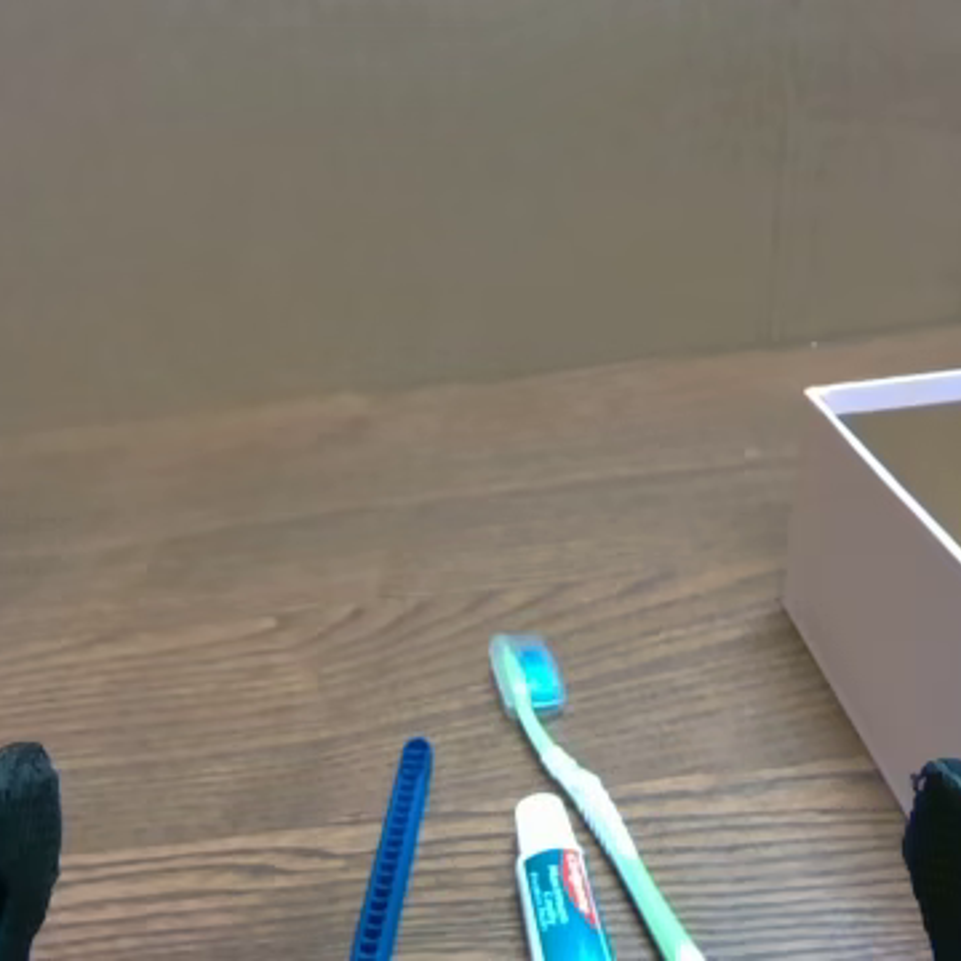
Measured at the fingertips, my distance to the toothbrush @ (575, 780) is 8.1 inches.
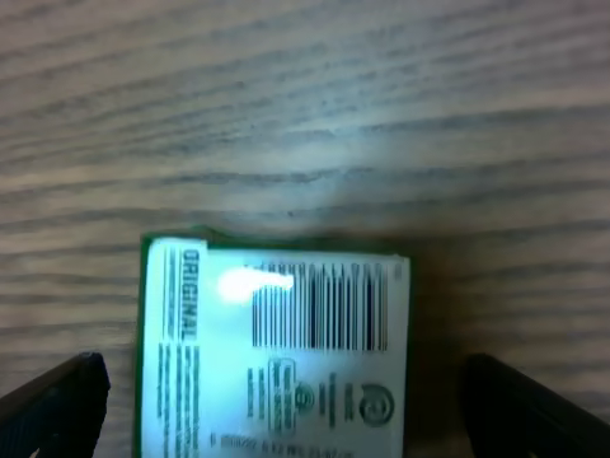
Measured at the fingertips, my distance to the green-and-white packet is 0.8 inches.
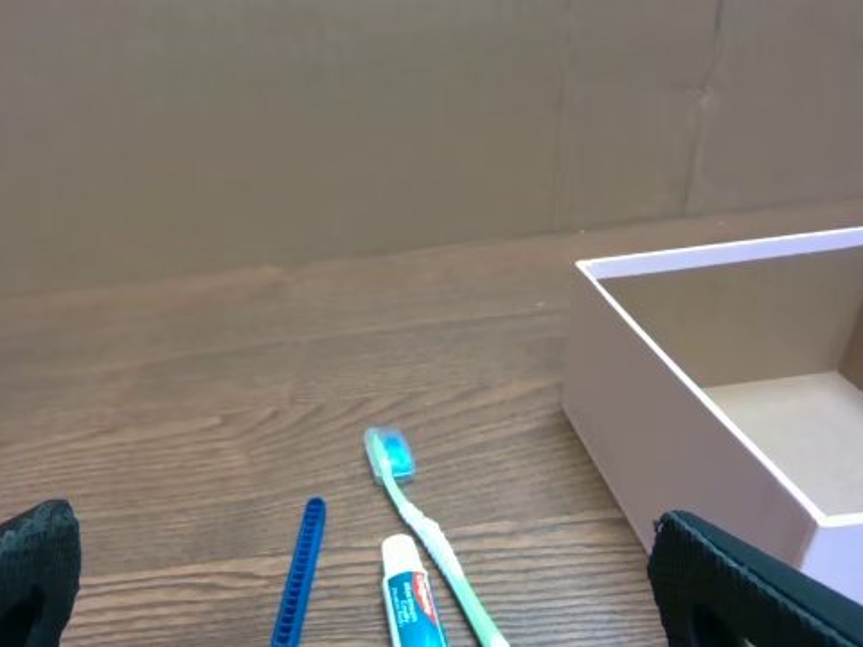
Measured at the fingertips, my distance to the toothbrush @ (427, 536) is 8.0 inches.
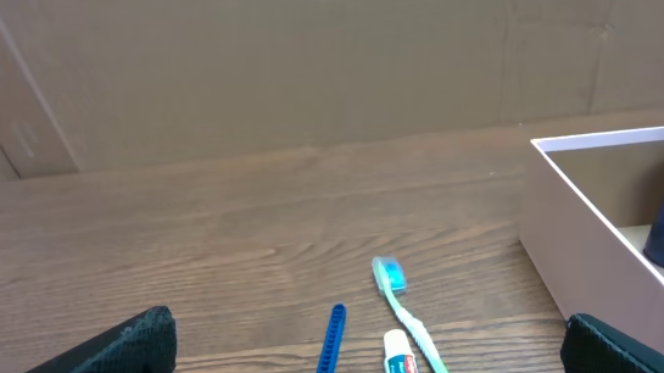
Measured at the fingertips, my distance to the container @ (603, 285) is 7.8 inches.
